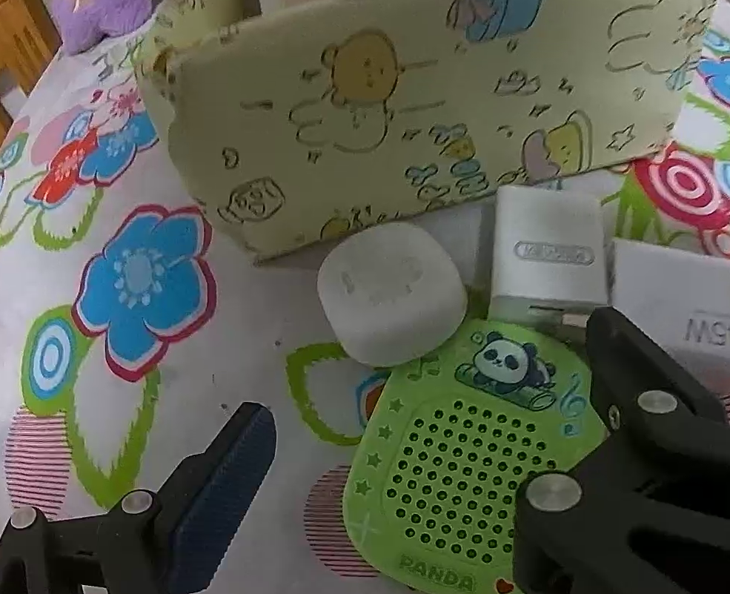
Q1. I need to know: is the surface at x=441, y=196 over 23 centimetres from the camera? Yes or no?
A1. no

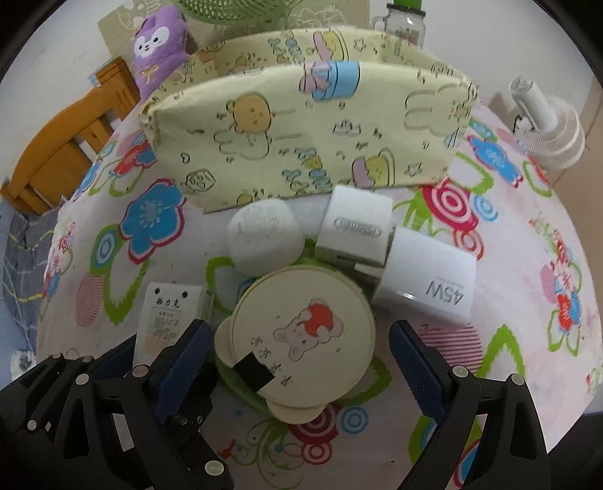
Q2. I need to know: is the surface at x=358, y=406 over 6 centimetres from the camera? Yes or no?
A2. yes

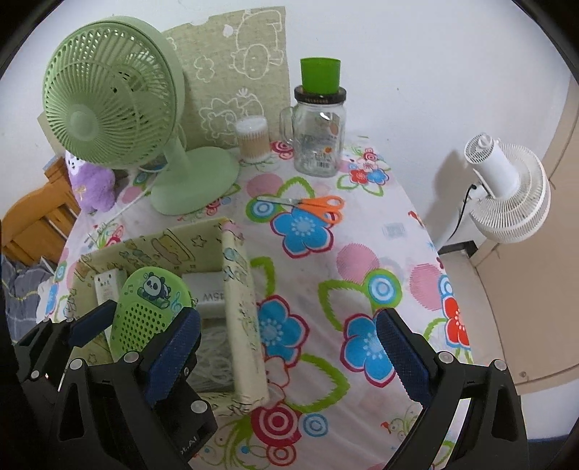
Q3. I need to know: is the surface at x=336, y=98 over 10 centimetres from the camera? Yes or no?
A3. yes

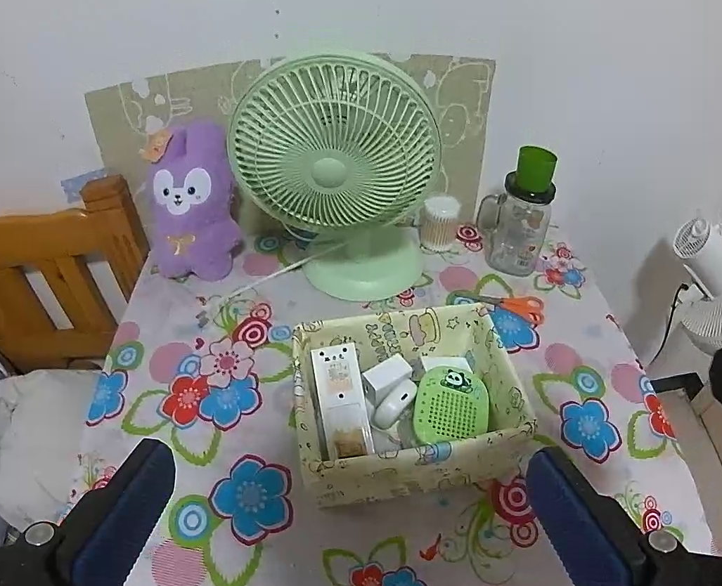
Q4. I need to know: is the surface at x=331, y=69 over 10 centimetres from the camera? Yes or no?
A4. yes

